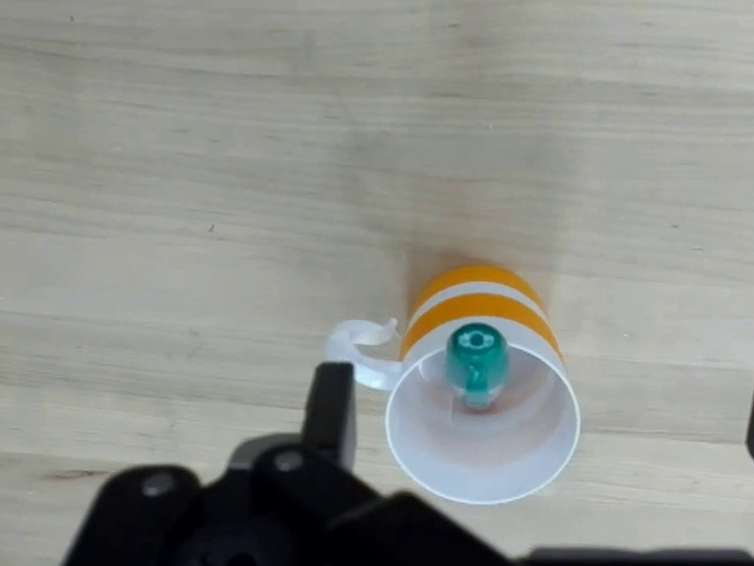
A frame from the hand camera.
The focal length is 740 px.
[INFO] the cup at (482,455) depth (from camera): 31.7 centimeters
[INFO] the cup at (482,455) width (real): 7.4 centimeters
